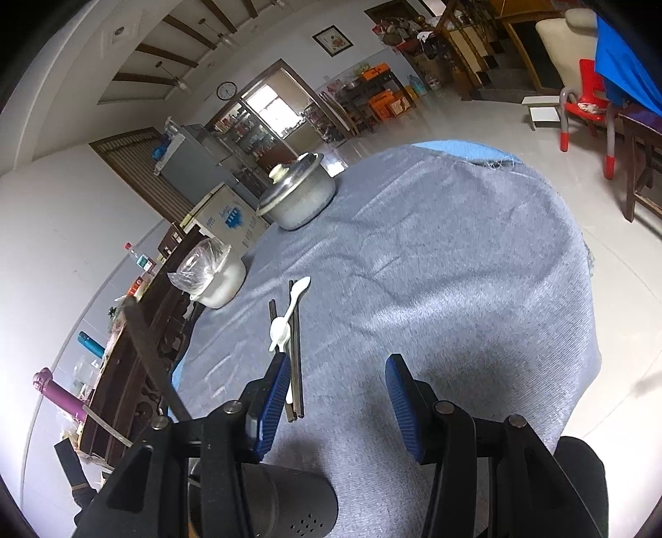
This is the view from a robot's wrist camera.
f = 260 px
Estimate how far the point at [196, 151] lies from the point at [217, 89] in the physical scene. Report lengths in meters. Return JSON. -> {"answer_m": 2.13}
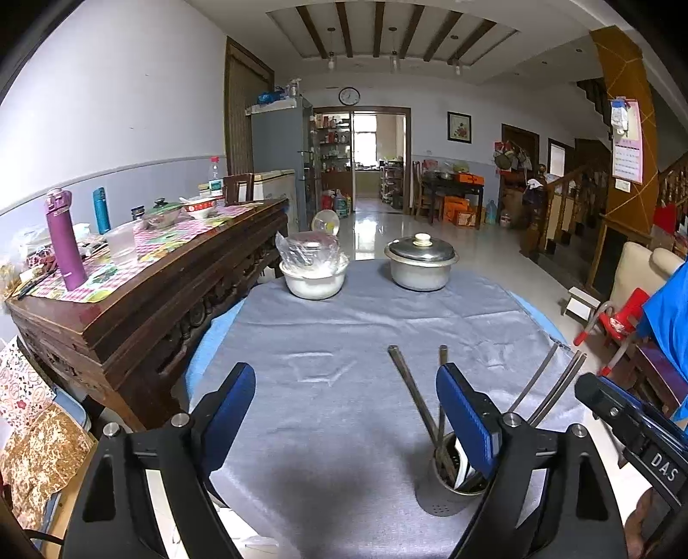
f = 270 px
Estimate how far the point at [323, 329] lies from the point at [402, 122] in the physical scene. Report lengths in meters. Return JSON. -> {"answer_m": 4.88}
